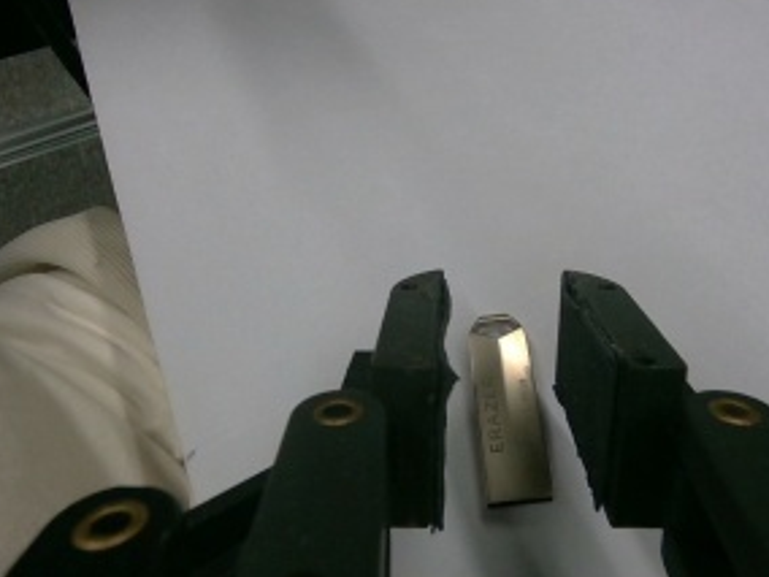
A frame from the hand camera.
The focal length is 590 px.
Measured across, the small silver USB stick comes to 1.3 cm.
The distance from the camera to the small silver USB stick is 11.3 cm.
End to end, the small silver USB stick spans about 3.7 cm.
